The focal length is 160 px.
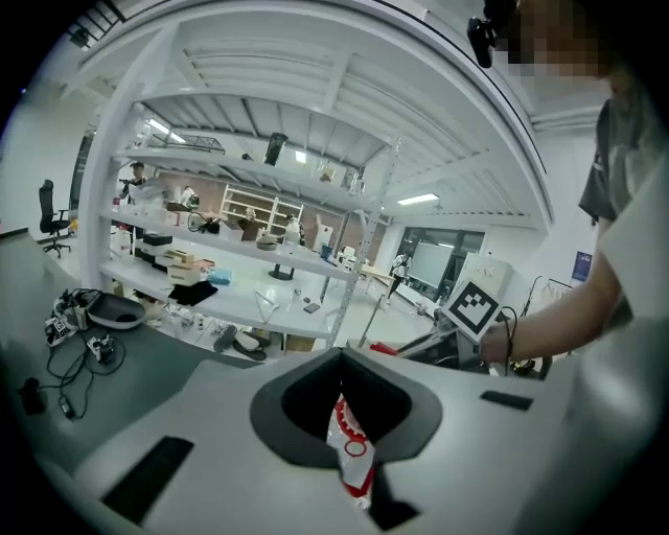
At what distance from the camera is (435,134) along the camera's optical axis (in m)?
1.47

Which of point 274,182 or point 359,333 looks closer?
point 274,182

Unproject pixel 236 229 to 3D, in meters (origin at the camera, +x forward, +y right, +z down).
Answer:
(0.767, -0.551, -0.219)

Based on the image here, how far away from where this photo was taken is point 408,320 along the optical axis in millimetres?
3258

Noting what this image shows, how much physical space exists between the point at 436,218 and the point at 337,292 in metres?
3.72

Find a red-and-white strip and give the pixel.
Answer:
(346, 448)

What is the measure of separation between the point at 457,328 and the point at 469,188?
11.439ft

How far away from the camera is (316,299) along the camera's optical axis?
1437 mm

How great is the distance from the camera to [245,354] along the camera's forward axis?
102.0cm

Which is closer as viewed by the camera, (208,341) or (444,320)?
(444,320)

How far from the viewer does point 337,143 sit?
98.1 centimetres

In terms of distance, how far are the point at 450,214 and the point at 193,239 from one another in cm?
519.1

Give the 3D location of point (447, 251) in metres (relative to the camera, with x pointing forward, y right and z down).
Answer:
(3.991, 3.170, -0.518)

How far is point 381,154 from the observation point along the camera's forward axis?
0.95 m

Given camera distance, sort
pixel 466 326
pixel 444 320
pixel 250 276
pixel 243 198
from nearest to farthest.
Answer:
1. pixel 466 326
2. pixel 444 320
3. pixel 250 276
4. pixel 243 198

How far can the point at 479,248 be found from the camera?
312.0 centimetres

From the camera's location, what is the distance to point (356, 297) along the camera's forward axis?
3747mm

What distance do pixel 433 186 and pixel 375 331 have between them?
10.234 ft
